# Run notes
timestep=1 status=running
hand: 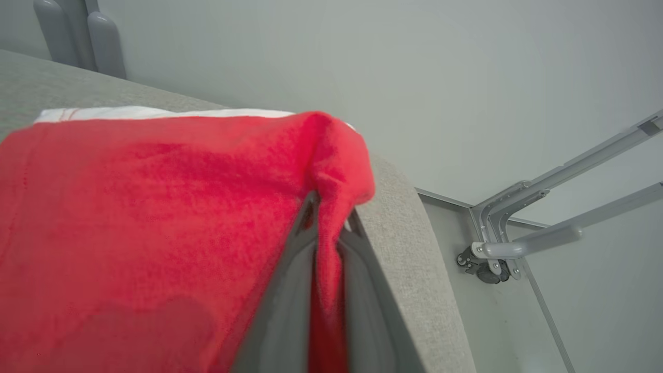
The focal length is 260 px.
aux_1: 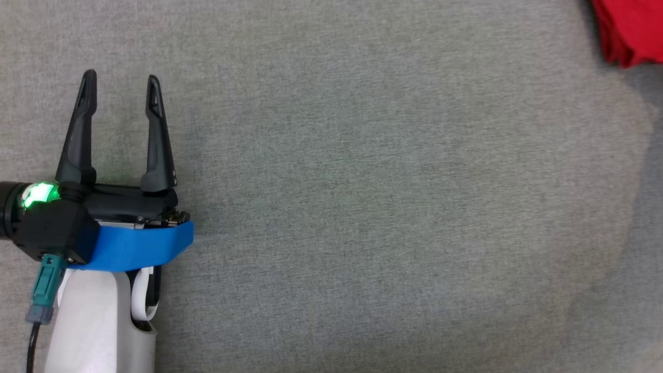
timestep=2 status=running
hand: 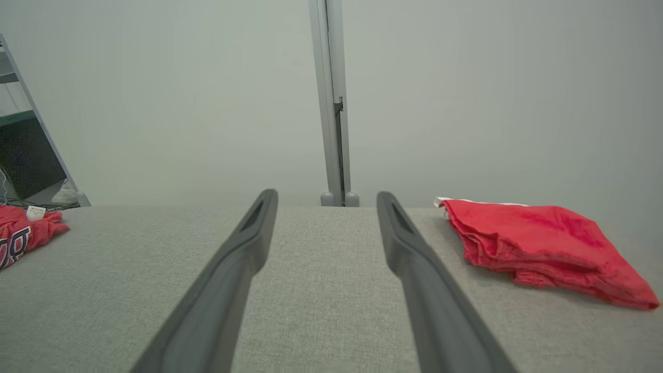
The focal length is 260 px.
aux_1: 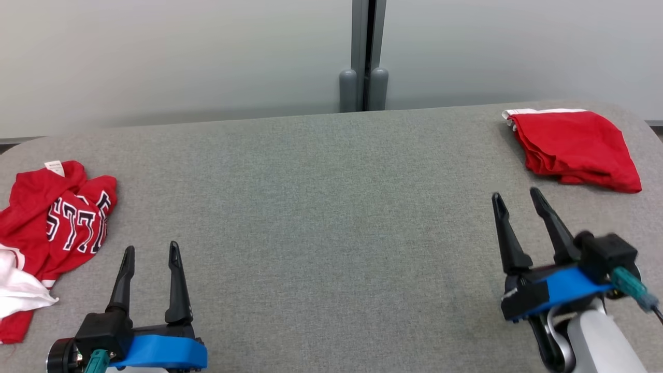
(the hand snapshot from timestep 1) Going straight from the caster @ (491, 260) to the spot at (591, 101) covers forty-two centimetres.
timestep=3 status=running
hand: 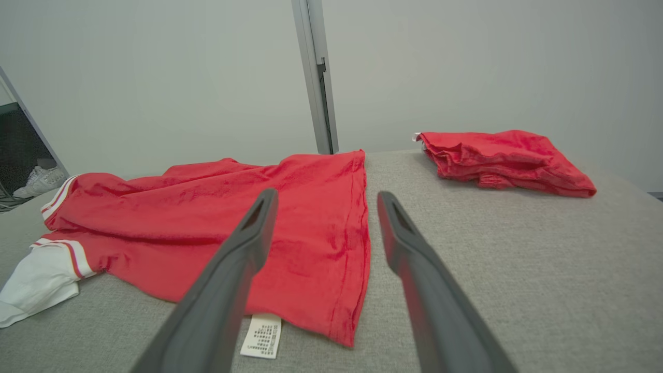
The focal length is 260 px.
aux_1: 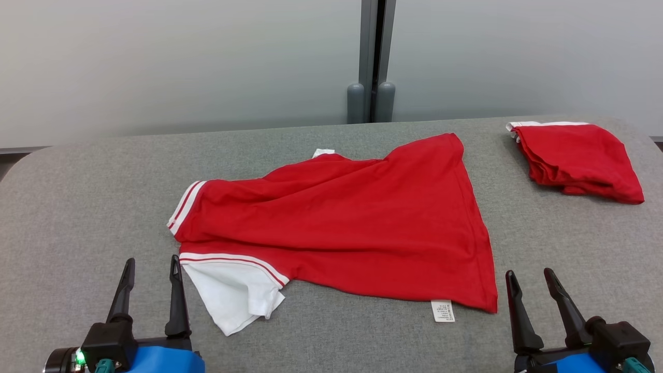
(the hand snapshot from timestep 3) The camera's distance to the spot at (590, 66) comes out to fifty-four centimetres.
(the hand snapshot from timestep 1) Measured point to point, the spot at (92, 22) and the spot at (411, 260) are fifty-two centimetres apart.
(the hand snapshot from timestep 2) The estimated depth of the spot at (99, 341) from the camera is twenty-two centimetres.
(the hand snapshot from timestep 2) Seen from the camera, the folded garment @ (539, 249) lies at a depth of twenty-one centimetres.
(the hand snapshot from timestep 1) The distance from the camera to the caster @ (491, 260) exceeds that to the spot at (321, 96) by twenty centimetres.
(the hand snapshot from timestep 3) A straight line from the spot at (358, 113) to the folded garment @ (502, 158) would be forty-five centimetres long.
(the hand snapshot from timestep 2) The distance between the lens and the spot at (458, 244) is thirty centimetres.
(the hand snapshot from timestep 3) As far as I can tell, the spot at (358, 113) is sixty-seven centimetres from the camera.
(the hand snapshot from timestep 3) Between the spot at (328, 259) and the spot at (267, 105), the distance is fifty-seven centimetres.
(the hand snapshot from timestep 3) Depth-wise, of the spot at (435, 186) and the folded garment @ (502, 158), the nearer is the folded garment @ (502, 158).
